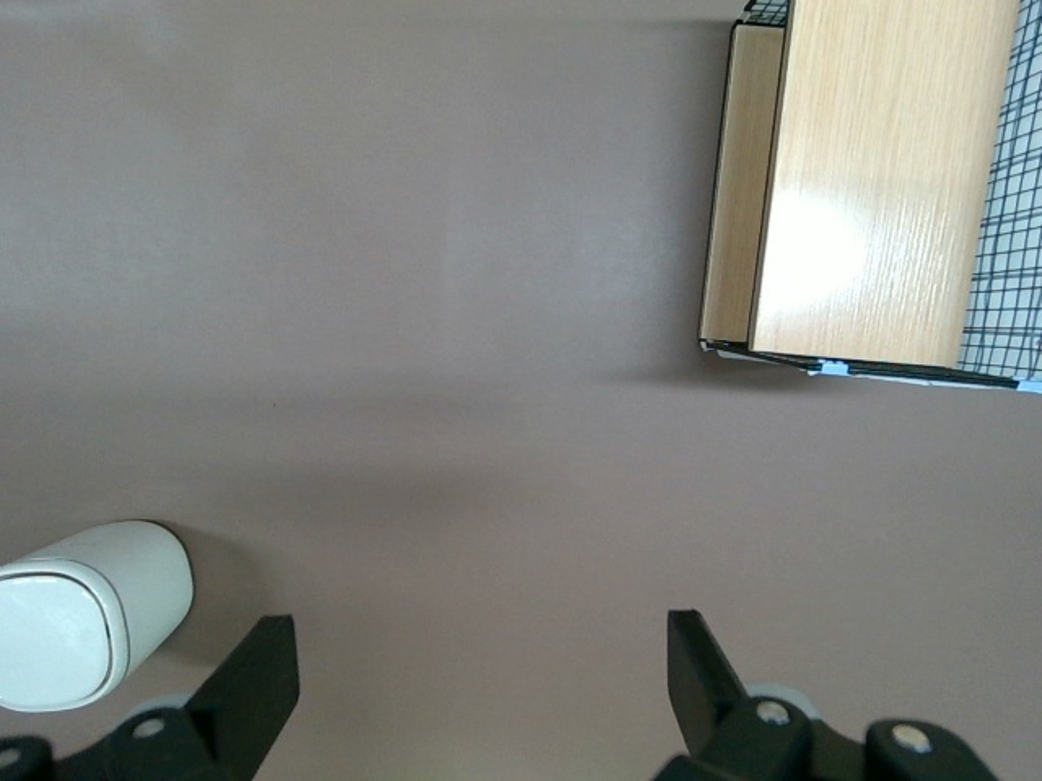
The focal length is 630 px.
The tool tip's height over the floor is forty-eight centimetres.
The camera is sixty-two centimetres above the floor.
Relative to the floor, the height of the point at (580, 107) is zero centimetres.
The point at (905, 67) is fifteen centimetres above the floor.
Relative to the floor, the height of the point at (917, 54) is fifteen centimetres.
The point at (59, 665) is fourteen centimetres above the floor.
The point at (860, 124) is fifteen centimetres above the floor.
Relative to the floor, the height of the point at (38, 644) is fourteen centimetres.
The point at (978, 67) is fifteen centimetres above the floor.
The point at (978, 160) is fifteen centimetres above the floor.
